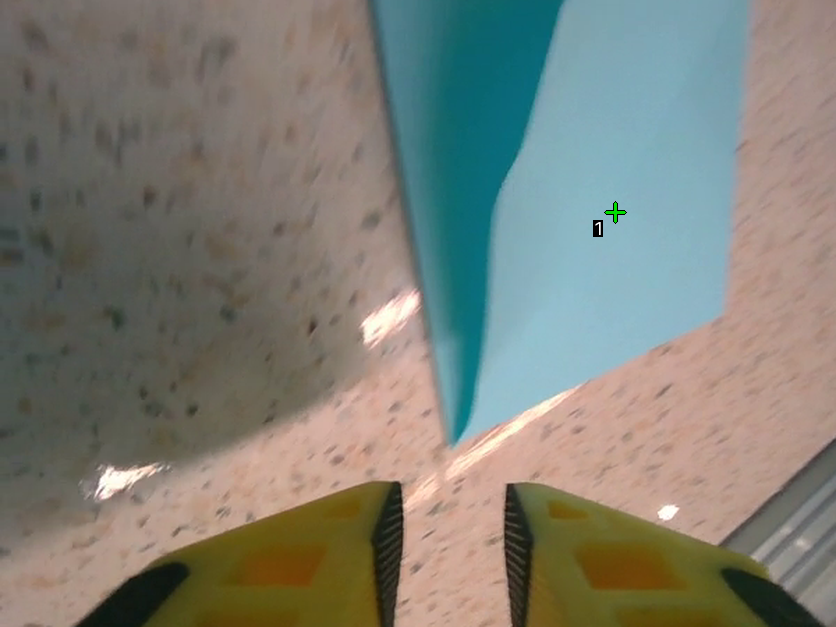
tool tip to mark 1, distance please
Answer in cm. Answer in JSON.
{"answer_cm": 8.1}
